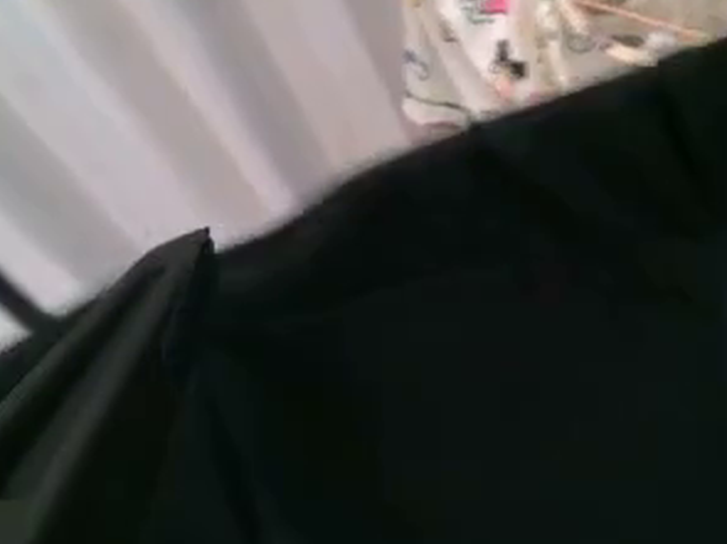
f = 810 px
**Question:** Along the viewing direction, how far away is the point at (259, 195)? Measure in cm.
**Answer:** 146.4 cm

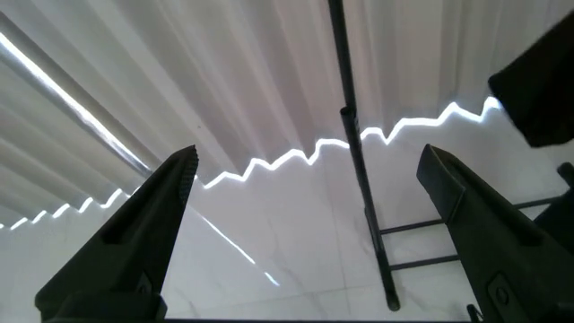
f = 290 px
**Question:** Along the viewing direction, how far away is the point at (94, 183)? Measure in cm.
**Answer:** 167.1 cm

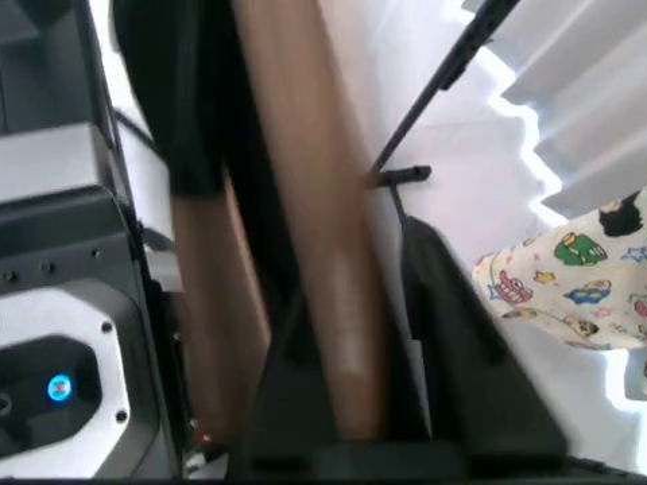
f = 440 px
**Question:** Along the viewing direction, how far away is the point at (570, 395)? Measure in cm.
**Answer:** 119.3 cm

